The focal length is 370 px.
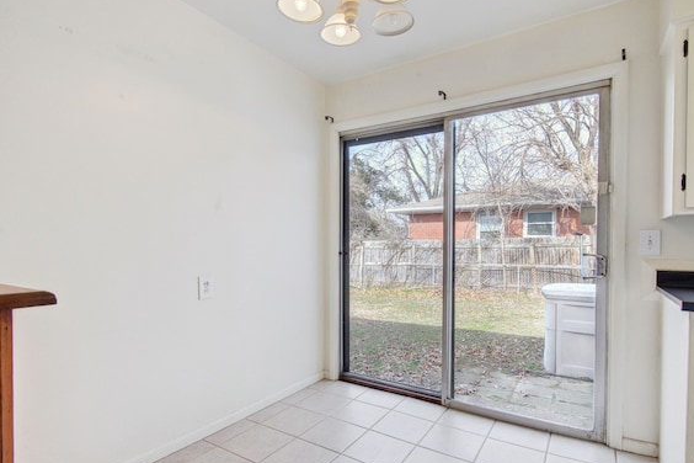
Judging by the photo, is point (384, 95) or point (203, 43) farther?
point (384, 95)

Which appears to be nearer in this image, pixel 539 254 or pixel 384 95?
pixel 539 254

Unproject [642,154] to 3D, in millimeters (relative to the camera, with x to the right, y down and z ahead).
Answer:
(1579, -409, 1982)

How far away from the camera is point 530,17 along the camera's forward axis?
2182 mm

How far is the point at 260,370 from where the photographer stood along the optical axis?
2.50 m

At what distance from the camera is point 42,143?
1.54 metres

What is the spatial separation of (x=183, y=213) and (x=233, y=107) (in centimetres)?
77

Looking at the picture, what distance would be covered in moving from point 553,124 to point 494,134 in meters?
0.34

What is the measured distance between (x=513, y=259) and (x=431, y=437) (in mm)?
1210

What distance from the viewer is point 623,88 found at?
201 cm

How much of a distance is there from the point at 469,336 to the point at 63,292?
2.35 m

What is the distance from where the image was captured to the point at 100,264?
170 centimetres

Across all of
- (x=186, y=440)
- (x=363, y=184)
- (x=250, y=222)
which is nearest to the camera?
(x=186, y=440)

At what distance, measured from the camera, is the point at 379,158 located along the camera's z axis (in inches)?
118

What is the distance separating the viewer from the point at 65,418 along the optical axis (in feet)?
5.16

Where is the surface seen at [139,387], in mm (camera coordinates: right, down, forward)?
(-1048, 787, 1836)

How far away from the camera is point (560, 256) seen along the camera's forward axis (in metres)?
2.25

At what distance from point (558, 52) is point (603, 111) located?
1.45 ft

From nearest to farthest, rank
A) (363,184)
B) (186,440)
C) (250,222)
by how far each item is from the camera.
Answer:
(186,440), (250,222), (363,184)

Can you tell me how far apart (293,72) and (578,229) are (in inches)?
88.0

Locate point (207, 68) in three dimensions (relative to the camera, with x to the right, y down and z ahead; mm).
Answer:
(-829, -966, 2194)

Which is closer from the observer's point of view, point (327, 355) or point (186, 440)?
point (186, 440)

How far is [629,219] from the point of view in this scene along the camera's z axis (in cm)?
200
